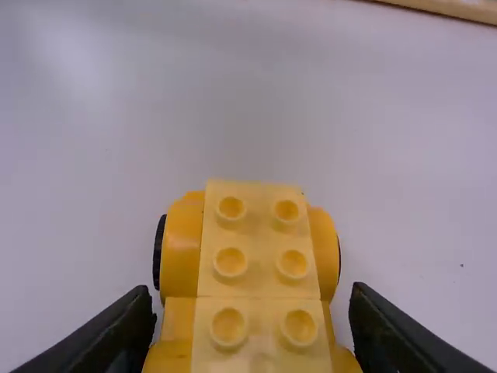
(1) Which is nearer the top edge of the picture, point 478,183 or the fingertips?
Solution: point 478,183
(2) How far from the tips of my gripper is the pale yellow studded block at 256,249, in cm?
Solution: 2.6cm
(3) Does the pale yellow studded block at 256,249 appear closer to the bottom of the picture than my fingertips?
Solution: no
